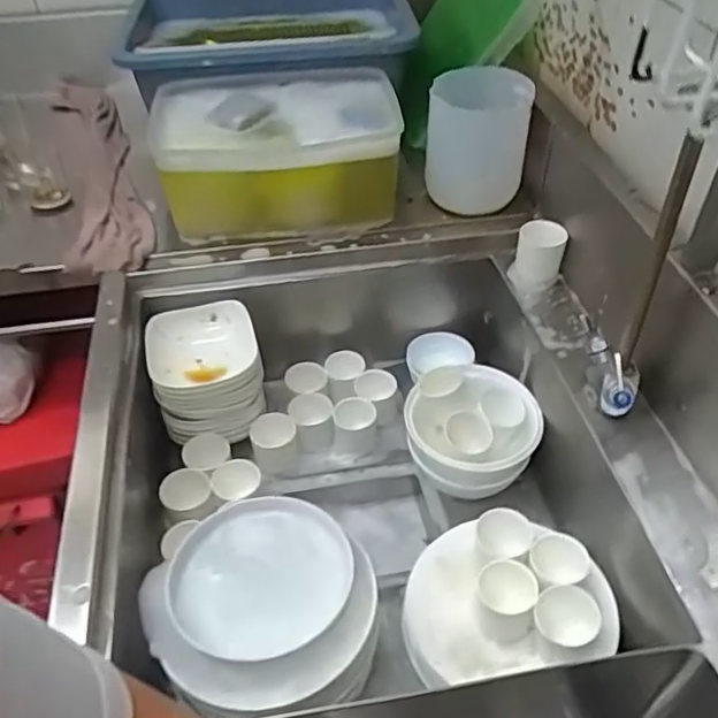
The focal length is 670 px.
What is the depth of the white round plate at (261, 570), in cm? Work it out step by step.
Edge pixels: (166, 579), (354, 579)
Real size ≈ 20.0 cm
Size in pixels = 354 - 166 = 188 px
Depth = focal length × real size / size in pixels = 670 × 20.0 / 188 = 71.3 cm
